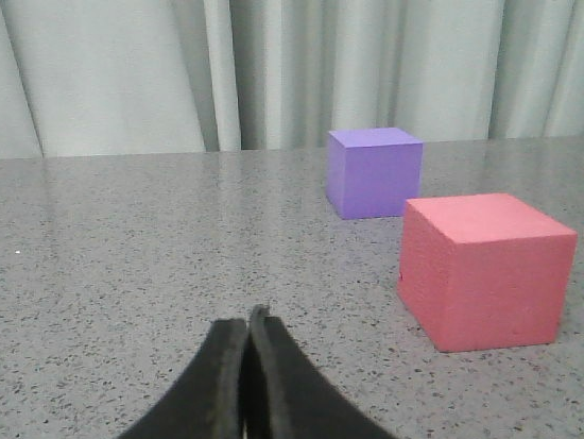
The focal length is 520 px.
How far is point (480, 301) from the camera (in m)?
0.245
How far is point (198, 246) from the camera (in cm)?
38.0
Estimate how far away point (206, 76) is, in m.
0.633
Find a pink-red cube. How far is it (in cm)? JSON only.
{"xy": [485, 260], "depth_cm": 23.7}
